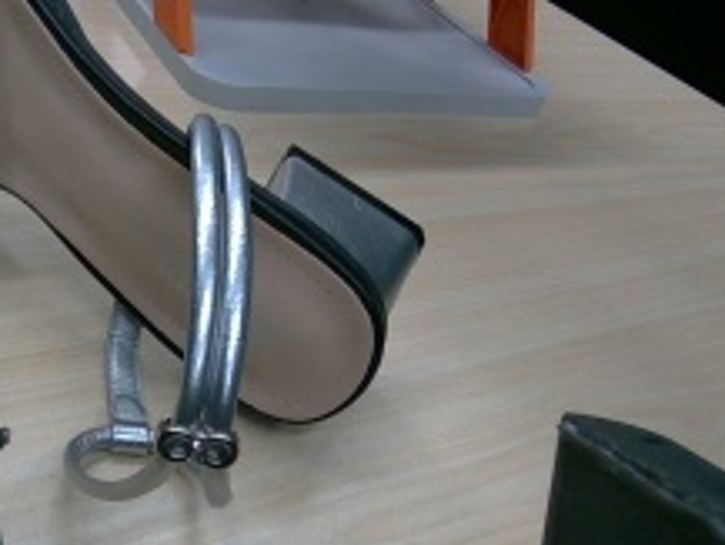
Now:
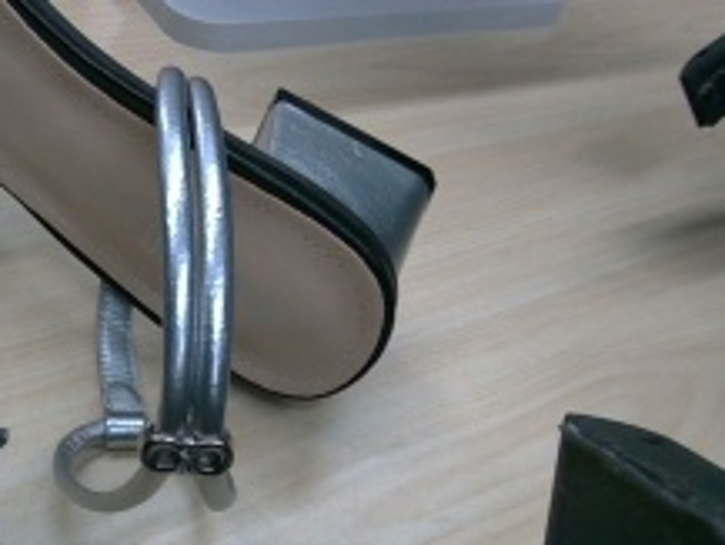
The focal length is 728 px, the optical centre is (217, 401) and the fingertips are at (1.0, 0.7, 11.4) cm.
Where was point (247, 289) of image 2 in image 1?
[257, 312]
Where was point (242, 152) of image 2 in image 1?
[257, 193]
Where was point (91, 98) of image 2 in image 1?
[127, 136]
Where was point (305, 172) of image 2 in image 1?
[311, 217]
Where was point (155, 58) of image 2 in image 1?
[174, 110]
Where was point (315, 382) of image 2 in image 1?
[306, 408]
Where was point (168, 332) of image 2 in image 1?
[188, 341]
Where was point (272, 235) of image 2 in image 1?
[279, 269]
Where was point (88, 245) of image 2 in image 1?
[108, 268]
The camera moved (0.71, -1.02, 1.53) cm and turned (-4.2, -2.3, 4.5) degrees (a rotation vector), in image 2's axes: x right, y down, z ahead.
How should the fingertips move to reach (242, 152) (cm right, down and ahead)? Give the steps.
Match in image 1: (257, 193)
Lens distortion: small
With the camera's turn undone = (257, 193) rotated by (4.2, 2.3, -4.5) degrees = (269, 130)
Parallax in x = 269 - 242 = 27 px
Pixels from centre = 269 - 217 = 52 px
Depth = (focal length × move right - pixels from centre × move ahead) / parallax = (728 × 0.71 - 52 × 1.53) / 27 = (516.88 - 79.56) / 27 = 437.32 / 27 = 16.2 cm
Right of the camera = (x - centre x) × depth / focal length = (242 - 217) × 16.2 / 728 = 0.6 cm
Down from the camera = (y - centre y) × depth / focal length = (152 - 401) × 16.2 / 728 = -5.5 cm
From the fingertips = (right, down, depth) - fingertips = (0.6, -5.5, 16.2) - (1.0, 0.7, 11.4) = (-0.4, -6.2, 4.8) cm
Between the fingers? no
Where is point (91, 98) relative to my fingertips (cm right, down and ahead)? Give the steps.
Match in image 1: (127, 136)
Lens distortion: small
With the camera's turn undone = (127, 136) rotated by (4.2, 2.3, -4.5) degrees = (131, 82)
Parallax in x = 131 - 91 = 40 px
Pixels from centre = 131 - 217 = -86 px
Depth = (focal length × move right - pixels from centre × move ahead) / parallax = (728 × 0.71 - (-86) × 1.53) / 40 = (516.88 - (-131.58)) / 40 = 648.46 / 40 = 16.2 cm
Right of the camera = (x - centre x) × depth / focal length = (91 - 217) × 16.2 / 728 = -2.8 cm
Down from the camera = (y - centre y) × depth / focal length = (98 - 401) × 16.2 / 728 = -6.7 cm
From the fingertips = (right, down, depth) - fingertips = (-2.8, -6.7, 16.2) - (1.0, 0.7, 11.4) = (-3.8, -7.4, 4.8) cm
Between the fingers? no
